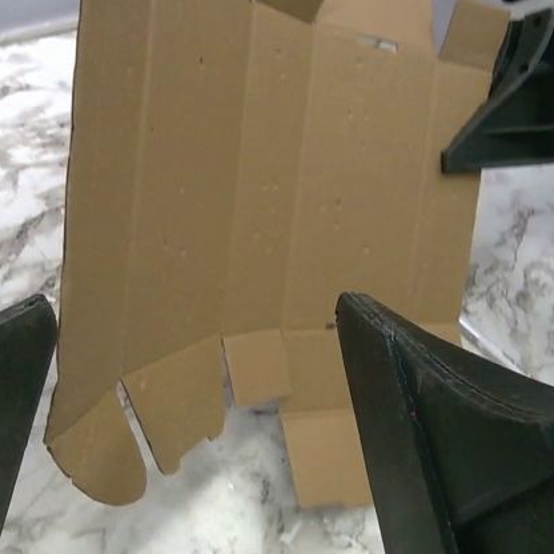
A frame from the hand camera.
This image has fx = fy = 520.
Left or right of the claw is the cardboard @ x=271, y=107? right
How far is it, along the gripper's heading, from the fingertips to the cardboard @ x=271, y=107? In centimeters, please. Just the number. 15.5
